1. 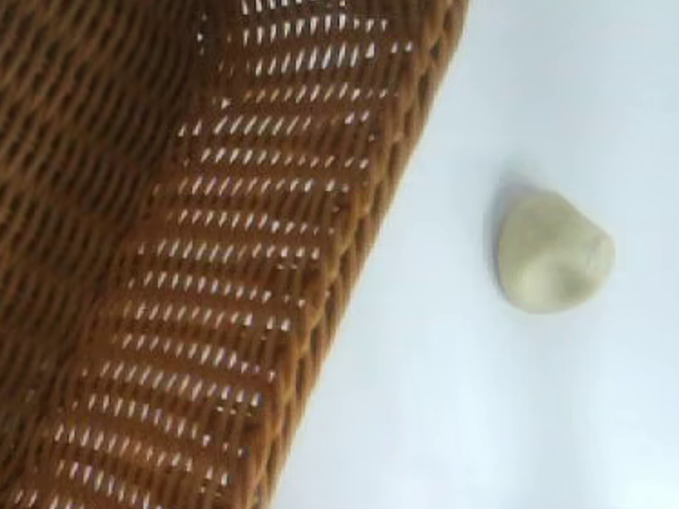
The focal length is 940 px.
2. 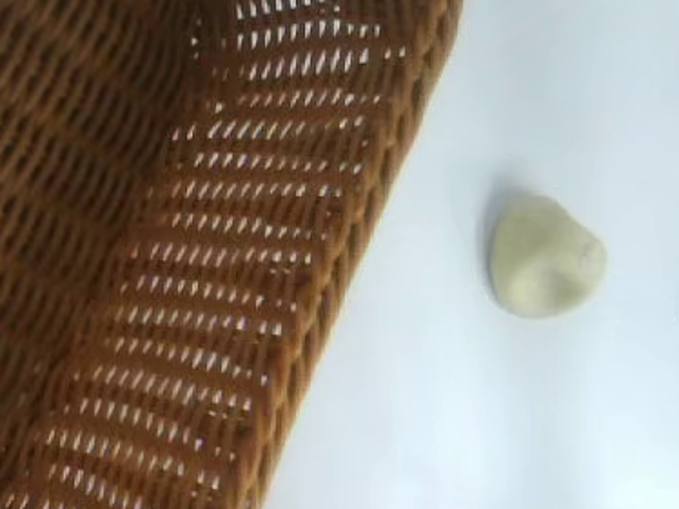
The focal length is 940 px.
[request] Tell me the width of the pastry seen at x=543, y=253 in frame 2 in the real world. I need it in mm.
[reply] 56
